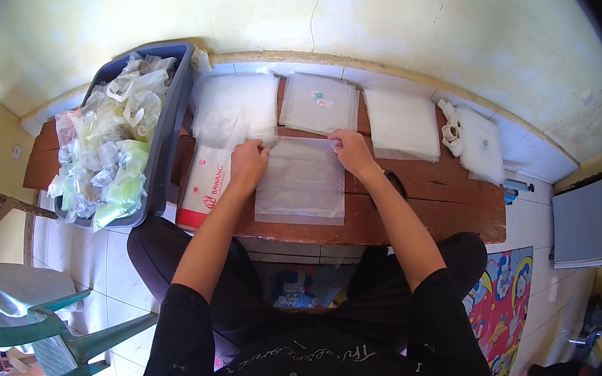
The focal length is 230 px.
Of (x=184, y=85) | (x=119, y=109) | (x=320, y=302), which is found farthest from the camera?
(x=320, y=302)

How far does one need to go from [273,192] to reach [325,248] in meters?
0.369

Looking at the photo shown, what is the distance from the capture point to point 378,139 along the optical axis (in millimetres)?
539

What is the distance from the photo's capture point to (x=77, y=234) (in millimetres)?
677

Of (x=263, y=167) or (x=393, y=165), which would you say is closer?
(x=263, y=167)

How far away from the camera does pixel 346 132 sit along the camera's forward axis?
0.472 m

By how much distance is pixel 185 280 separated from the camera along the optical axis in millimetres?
301

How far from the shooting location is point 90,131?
336mm

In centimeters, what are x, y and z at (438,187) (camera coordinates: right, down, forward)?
(37.0, -0.7, 53.6)

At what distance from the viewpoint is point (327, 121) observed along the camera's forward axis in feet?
1.825

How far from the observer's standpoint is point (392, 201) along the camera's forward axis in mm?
385

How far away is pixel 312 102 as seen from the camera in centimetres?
56.6

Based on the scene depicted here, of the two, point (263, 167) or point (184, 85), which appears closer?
point (263, 167)

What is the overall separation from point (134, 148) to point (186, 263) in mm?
245

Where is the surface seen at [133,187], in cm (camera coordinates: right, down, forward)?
(-30.2, -0.6, 33.7)

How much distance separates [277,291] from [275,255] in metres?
0.129

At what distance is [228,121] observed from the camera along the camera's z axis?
1.753ft

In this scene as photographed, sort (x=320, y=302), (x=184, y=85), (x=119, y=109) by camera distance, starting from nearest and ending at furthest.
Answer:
(x=119, y=109), (x=184, y=85), (x=320, y=302)

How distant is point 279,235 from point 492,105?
2.858ft

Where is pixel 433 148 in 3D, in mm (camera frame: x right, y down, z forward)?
(364, -114, 548)

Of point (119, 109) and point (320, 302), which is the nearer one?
point (119, 109)

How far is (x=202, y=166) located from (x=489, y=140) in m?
0.886

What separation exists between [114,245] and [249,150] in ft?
2.619
